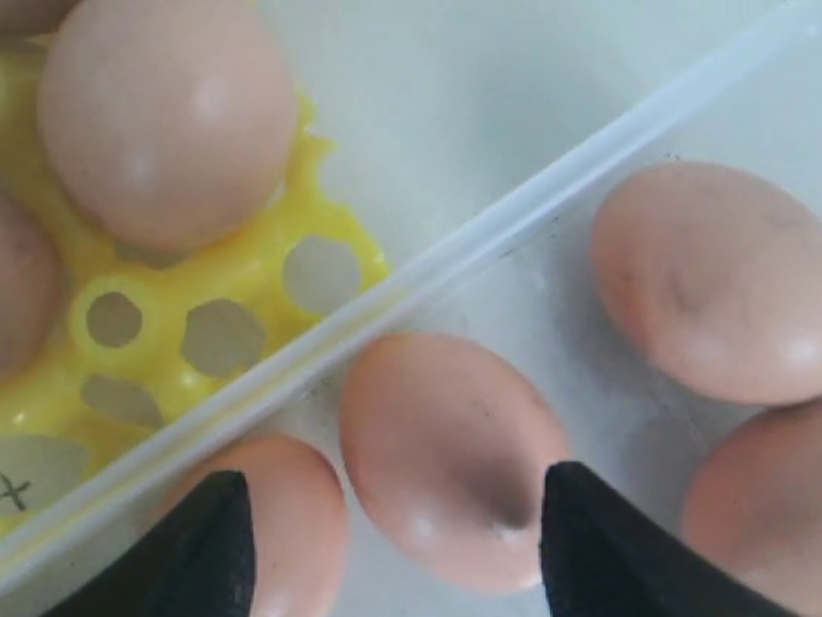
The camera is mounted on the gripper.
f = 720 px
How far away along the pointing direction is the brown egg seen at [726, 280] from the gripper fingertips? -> Roughly 2.8 centimeters.
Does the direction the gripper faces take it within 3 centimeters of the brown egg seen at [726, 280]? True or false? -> False.
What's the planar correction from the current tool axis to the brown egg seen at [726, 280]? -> Right 6.3 centimeters / up 3.3 centimeters.
